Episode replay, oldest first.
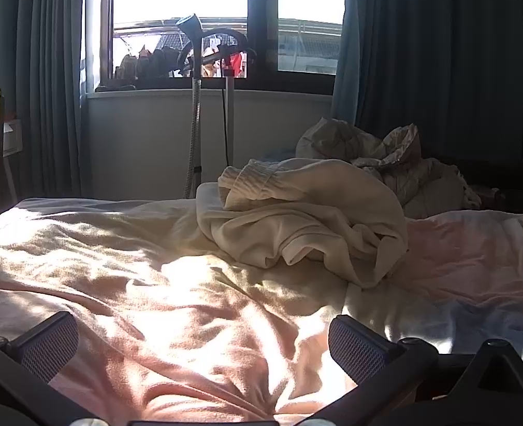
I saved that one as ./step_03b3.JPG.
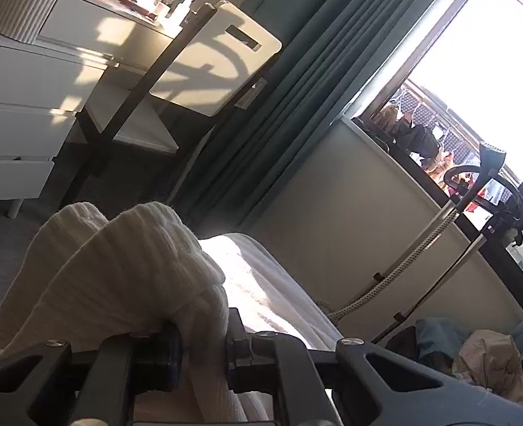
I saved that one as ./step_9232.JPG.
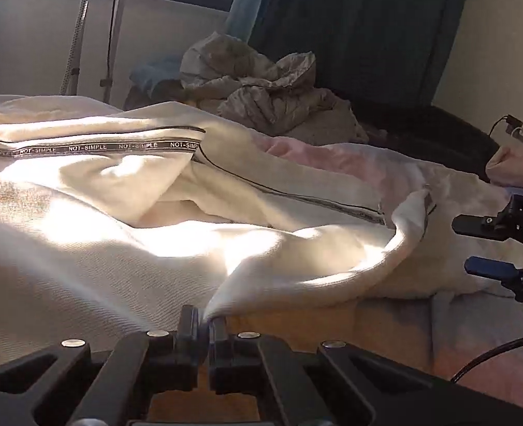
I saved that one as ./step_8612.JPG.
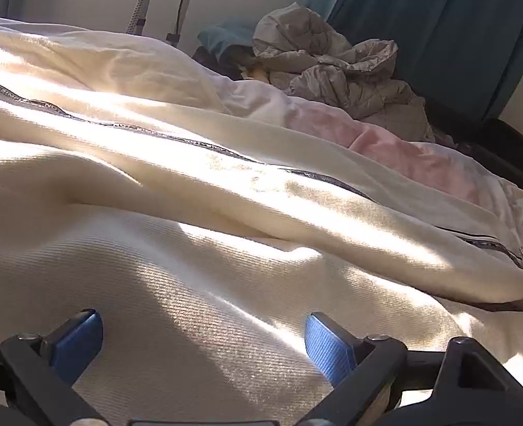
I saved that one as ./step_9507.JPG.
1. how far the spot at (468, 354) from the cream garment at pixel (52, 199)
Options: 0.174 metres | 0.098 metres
0.174 metres
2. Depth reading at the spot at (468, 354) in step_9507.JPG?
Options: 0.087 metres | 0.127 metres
0.087 metres
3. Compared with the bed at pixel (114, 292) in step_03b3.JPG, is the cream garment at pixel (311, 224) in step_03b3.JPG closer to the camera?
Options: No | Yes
No
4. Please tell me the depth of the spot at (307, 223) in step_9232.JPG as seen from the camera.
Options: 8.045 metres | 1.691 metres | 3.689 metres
1.691 metres
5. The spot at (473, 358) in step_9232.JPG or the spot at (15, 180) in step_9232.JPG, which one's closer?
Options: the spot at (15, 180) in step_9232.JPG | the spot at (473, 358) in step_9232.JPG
the spot at (15, 180) in step_9232.JPG
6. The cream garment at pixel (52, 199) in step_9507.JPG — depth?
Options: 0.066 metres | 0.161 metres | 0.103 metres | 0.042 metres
0.161 metres
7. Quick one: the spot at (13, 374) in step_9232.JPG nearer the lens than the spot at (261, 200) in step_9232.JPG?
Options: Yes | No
Yes
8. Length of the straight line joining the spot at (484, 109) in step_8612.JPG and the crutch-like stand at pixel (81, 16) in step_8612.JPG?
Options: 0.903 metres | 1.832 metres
1.832 metres
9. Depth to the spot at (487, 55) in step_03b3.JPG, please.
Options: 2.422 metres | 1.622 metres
1.622 metres
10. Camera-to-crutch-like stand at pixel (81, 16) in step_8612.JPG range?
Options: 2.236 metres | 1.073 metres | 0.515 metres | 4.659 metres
1.073 metres
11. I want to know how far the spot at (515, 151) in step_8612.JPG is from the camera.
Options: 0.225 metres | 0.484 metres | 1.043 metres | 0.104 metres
1.043 metres
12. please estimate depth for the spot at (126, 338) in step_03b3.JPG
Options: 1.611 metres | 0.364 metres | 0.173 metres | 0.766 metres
0.364 metres
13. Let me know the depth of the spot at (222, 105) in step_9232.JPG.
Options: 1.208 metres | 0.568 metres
1.208 metres
